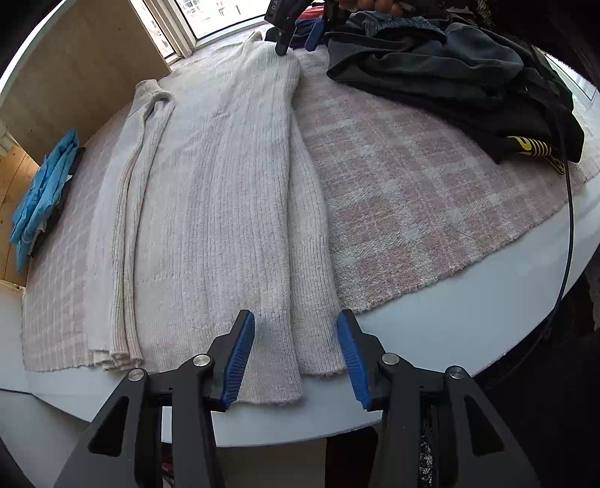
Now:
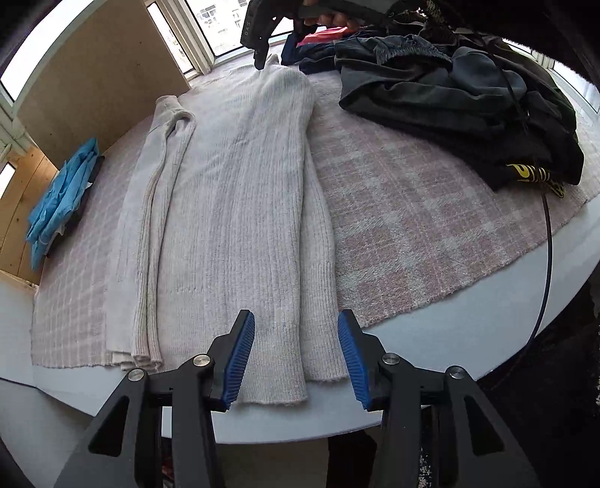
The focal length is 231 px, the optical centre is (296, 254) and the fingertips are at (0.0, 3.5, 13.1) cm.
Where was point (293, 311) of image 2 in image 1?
[283, 295]
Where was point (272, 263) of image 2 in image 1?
[256, 240]
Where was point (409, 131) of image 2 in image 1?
[404, 100]
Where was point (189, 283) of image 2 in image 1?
[166, 270]
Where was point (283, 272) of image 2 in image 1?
[269, 249]
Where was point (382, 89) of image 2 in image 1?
[373, 58]
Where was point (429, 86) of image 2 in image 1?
[423, 56]
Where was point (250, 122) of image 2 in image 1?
[232, 95]
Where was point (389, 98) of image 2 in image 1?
[381, 68]
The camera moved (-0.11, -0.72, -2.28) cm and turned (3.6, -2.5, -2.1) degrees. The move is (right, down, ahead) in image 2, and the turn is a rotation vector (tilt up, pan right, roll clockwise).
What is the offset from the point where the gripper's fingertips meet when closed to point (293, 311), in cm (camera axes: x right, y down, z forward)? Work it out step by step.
In image 1: (283, 295)
Lens distortion: small
With the camera's turn undone = (283, 295) rotated by (-3.6, 2.5, 2.1) degrees = (291, 310)
Shift in x = 291 - 293 = -2 px, too small to triangulate
Depth by eye: about 15.5 cm
Right of the camera = (x - centre x) * depth / focal length = (293 - 296) * 15.5 / 231 = -0.2 cm
Down from the camera = (y - centre y) * depth / focal length = (311 - 254) * 15.5 / 231 = 3.8 cm
Offset = (right, down, depth) - fingertips = (-0.2, 3.8, 15.5) - (0.0, 3.5, 13.1) = (-0.2, 0.3, 2.4) cm
Would the fingertips close on that exact spot? no
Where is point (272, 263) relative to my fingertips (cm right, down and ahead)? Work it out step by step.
In image 1: (256, 240)
Lens distortion: small
With the camera's turn undone = (256, 240) rotated by (-3.6, 2.5, 2.1) degrees = (267, 253)
Shift in y = 253 - 263 = -10 px
Pixels from centre = 253 - 254 = -1 px
Depth = (focal length * move down - pixels from centre * move ahead) / shift = (231 * (-0.72) - (-1) * (-2.28)) / (-10) = (-166.32 - 2.28) / (-10) = -168.6 / (-10) = 16.9 cm
Right of the camera = (x - centre x) * depth / focal length = (272 - 296) * 16.9 / 231 = -1.8 cm
Down from the camera = (y - centre y) * depth / focal length = (263 - 254) * 16.9 / 231 = 0.7 cm
Offset = (right, down, depth) - fingertips = (-1.8, 0.7, 16.9) - (0.0, 3.5, 13.1) = (-1.8, -2.8, 3.8) cm
Would the fingertips close on that exact spot? no
